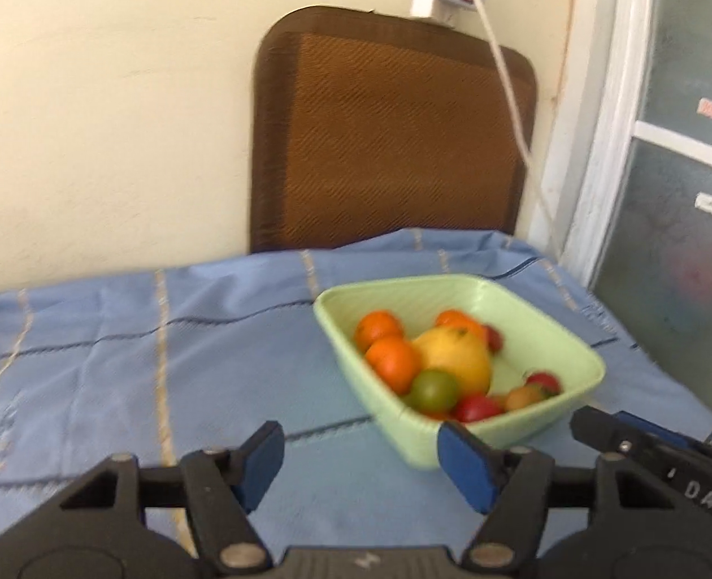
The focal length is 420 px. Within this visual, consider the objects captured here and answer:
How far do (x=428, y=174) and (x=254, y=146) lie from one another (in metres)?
0.206

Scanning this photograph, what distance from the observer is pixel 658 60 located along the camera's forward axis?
38.4 cm

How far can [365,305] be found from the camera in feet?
1.111

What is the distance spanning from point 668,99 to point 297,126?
18.03 inches

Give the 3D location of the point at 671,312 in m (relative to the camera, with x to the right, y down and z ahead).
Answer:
(0.409, 0.019, 0.436)

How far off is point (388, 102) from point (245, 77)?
0.151 metres

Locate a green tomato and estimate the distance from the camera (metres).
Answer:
(433, 389), 0.221 metres

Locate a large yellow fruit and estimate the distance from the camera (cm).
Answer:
[461,358], 24.8 cm

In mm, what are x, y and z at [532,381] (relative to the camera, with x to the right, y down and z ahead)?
(127, 65, 281)

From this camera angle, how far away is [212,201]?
0.416 metres

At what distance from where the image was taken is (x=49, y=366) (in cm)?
27.4

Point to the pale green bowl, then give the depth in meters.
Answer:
(572,348), 0.286 meters

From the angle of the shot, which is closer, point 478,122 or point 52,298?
point 52,298

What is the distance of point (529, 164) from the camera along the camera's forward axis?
1.369 ft

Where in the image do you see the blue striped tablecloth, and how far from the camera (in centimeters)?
[91, 350], 30.1 centimeters

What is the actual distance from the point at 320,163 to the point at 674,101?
449 millimetres

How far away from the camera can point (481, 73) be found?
443mm

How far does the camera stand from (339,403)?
281 millimetres

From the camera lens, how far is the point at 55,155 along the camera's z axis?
320mm

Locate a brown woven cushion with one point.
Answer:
(385,134)

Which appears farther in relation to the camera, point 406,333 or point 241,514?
point 406,333

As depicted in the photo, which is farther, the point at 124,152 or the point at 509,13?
the point at 509,13
